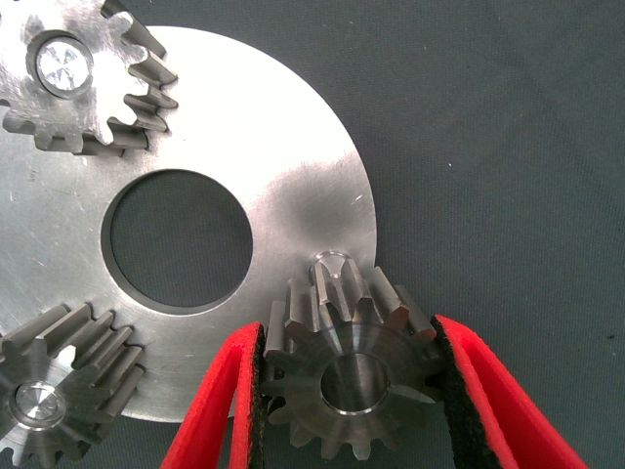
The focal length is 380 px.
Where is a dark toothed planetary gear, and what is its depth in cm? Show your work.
Position in the image: (353, 354)
Opposite edges: (287, 302), (403, 426)
Apparent span = sqrt((403 - 287)**2 + (426 - 302)**2) = 170 px
Physical span ~ 4.0 cm
Depth = focal length * physical span / apparent span = 380 * 4.0 / 170 = 8.9 cm
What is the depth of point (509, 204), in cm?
14.6
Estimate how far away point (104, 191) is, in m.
0.125
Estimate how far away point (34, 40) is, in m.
0.091
